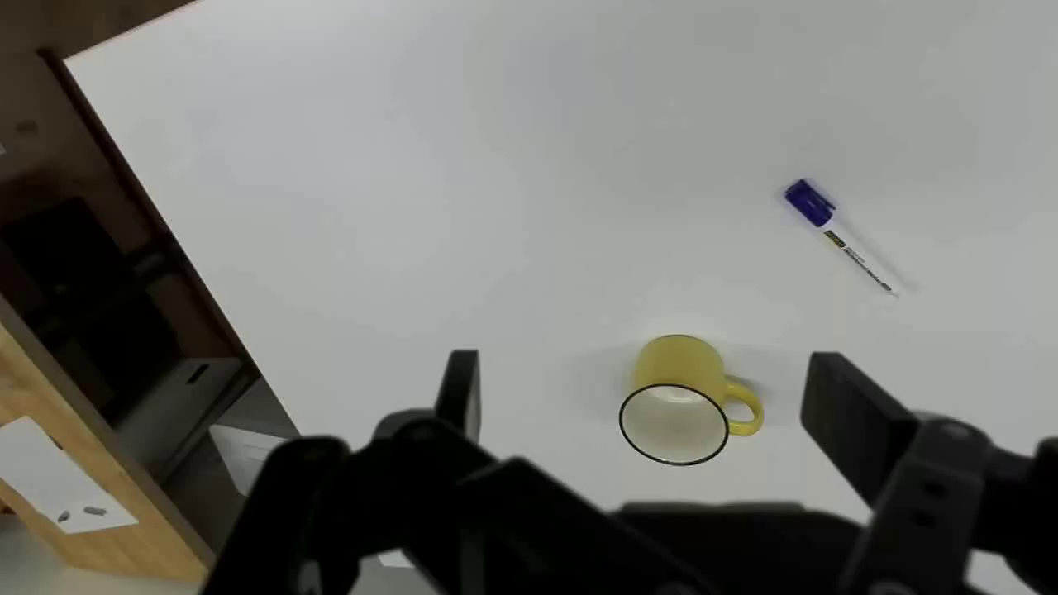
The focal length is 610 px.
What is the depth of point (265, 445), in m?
1.390
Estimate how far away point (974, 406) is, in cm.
54.8
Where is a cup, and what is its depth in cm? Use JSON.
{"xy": [678, 426], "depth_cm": 60.6}
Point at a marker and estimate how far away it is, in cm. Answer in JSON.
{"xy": [806, 199], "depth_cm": 47.9}
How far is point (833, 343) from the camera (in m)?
0.552
